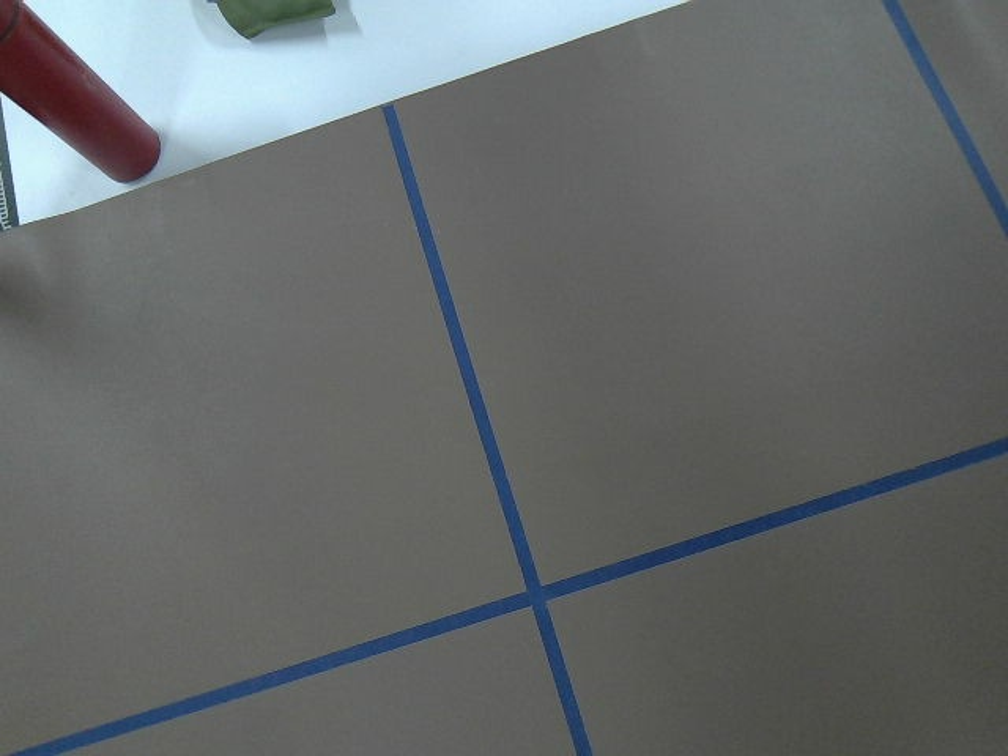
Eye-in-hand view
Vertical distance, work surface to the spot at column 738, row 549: 0in
